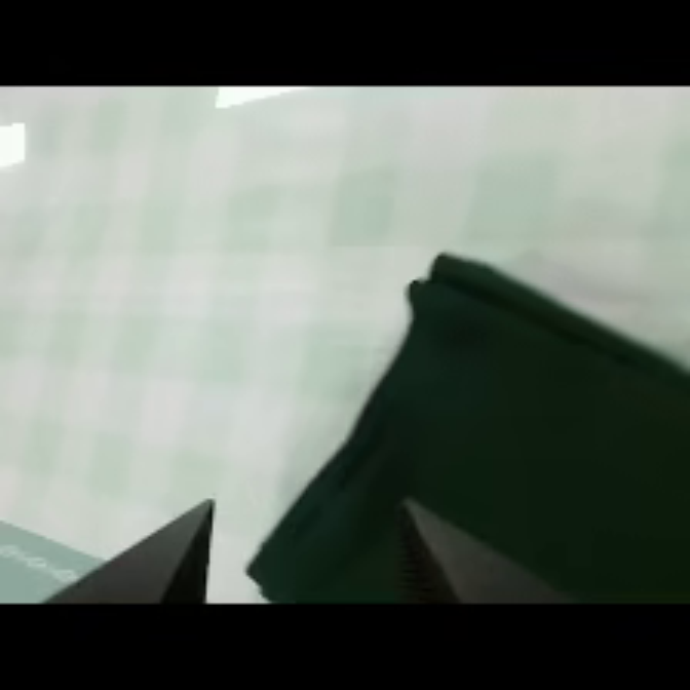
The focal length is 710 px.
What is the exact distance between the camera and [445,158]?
317mm

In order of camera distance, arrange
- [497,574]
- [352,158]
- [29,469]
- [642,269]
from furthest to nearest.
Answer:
[29,469]
[352,158]
[642,269]
[497,574]

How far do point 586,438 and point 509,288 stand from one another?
0.069 meters

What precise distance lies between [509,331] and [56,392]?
1.049 ft

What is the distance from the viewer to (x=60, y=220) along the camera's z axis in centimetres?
50.6

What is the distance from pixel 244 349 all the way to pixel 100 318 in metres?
0.133

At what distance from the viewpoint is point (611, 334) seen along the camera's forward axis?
0.265 meters

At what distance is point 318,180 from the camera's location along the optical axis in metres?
0.362

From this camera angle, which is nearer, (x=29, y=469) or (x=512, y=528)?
(x=512, y=528)

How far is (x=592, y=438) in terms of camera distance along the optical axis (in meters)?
0.266

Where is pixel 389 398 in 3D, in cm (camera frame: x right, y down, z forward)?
(4.1, 0.7, 32.1)

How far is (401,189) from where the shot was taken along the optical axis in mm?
330

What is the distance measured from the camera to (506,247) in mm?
295

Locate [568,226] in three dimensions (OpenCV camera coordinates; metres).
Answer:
(0.106, -0.062, 0.280)

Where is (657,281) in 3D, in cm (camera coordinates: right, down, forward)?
(13.0, -3.7, 25.8)

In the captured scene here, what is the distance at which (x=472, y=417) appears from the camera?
29.6cm

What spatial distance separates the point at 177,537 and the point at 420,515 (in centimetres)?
6.1

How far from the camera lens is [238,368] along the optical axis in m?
0.383

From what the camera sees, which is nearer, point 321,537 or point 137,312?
point 321,537

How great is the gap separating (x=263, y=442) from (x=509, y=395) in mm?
133

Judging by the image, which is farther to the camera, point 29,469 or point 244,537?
point 29,469

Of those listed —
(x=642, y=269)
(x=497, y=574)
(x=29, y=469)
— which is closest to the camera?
(x=497, y=574)

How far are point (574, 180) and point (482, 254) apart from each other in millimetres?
45
